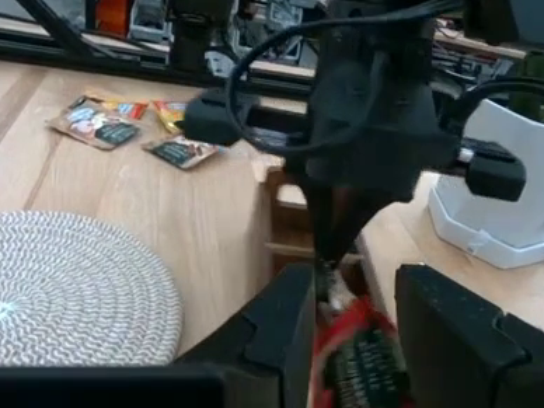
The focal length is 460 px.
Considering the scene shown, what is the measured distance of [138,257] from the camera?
33.0 cm

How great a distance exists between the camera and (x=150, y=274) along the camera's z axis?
31.8cm

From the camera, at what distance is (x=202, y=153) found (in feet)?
1.56

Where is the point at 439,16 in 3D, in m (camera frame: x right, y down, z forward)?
(0.067, -0.075, 0.173)

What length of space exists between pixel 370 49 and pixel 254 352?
17.7 centimetres

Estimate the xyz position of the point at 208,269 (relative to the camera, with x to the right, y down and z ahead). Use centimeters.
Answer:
(-4.6, 4.8, 34.1)

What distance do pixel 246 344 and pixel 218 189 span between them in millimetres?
375

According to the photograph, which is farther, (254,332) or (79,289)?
(79,289)

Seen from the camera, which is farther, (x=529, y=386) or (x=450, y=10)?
(x=450, y=10)

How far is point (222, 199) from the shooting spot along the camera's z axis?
421 millimetres

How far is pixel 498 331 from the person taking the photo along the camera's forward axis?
0.215ft

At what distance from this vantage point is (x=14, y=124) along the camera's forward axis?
46.3 cm

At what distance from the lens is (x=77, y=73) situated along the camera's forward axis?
60.2 cm

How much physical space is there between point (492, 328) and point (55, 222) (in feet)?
1.11

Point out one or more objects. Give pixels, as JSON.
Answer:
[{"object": "red sachets", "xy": [358, 363]}]

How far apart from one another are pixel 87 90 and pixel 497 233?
489mm

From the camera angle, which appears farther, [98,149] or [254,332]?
[98,149]

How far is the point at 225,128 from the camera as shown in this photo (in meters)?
0.23
